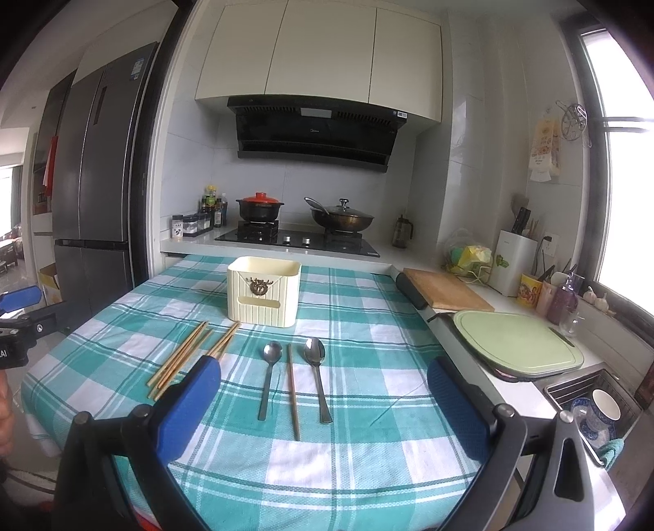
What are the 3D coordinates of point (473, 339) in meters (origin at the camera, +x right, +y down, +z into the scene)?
(0.310, 0.116, 0.440)

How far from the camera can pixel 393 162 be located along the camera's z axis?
54.93 inches

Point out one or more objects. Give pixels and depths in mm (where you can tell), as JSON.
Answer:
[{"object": "red-lidded pot", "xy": [260, 206], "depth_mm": 1159}, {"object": "green board", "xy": [519, 343], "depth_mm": 434}, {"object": "teal checked tablecloth", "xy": [367, 311], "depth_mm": 700}, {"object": "cream utensil holder", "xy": [264, 295], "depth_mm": 534}, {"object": "wooden board", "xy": [446, 291], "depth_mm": 701}, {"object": "sink", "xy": [592, 400]}]

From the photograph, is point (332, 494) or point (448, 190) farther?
point (448, 190)

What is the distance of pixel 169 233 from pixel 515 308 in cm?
148.6

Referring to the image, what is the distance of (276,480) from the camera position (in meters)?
0.219

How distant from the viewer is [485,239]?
930mm

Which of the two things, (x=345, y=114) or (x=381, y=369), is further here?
(x=345, y=114)

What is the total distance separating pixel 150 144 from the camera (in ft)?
2.455

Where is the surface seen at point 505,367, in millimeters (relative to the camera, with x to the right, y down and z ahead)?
(330, 154, 348)

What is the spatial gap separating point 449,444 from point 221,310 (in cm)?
57.1

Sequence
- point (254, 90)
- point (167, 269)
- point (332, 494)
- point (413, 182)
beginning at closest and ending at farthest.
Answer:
point (332, 494), point (167, 269), point (254, 90), point (413, 182)

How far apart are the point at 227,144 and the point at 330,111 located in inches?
28.32

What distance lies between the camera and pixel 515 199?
0.816 m

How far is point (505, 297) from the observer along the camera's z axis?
30.98 inches

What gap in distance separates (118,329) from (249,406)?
37.4 cm

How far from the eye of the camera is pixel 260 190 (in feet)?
4.757

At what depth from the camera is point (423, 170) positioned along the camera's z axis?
1.238 meters
